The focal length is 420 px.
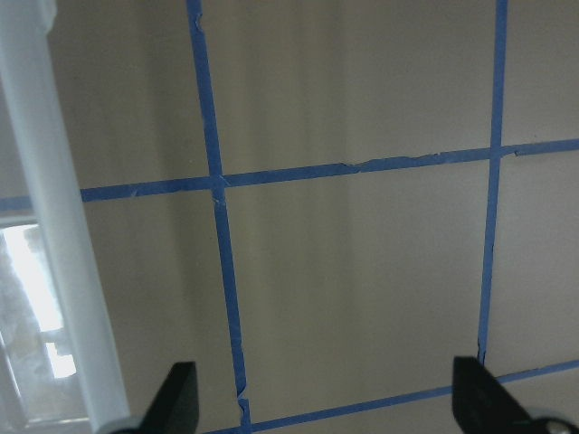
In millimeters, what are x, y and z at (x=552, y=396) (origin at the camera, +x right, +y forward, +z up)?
(286, 457, -197)

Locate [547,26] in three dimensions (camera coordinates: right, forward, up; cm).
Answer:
(20.6, 33.6, 15.3)

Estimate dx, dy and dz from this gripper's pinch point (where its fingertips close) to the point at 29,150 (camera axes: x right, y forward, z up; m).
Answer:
(-0.088, -0.038, 0.077)

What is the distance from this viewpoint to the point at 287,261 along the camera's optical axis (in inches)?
14.03

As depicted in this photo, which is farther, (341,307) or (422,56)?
(341,307)

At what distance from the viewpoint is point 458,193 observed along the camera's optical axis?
0.365m

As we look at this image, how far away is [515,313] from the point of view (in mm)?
415

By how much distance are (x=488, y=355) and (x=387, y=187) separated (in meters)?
0.216

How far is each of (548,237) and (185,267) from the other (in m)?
0.334

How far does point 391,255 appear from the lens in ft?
1.220

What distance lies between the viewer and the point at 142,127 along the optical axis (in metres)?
0.306

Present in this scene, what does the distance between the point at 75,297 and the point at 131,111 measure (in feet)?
0.658

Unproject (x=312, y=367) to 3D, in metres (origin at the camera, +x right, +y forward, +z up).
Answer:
(0.020, 0.392, -0.140)

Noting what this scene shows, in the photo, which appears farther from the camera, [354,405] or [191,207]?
[354,405]

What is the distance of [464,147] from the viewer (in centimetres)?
35.4

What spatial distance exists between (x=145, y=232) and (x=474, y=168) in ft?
0.914

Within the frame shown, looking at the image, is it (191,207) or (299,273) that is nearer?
(191,207)

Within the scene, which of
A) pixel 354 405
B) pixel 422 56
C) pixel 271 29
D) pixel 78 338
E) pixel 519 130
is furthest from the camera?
pixel 354 405

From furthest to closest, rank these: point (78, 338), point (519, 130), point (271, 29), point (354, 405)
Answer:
point (354, 405) → point (519, 130) → point (271, 29) → point (78, 338)

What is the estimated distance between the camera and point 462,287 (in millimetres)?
395

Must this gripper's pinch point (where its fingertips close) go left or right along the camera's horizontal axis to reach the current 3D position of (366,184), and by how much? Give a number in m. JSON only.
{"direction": "right", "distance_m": 0.051}

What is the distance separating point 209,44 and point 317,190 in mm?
136

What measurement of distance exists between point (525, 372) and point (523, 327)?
2.20 inches

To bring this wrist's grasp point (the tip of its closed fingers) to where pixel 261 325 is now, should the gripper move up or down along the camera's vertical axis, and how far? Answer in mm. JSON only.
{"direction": "down", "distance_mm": 37}

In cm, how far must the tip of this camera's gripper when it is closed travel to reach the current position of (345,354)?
24.8

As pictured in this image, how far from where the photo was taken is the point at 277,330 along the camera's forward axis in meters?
0.374

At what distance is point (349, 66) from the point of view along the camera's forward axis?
1.045ft
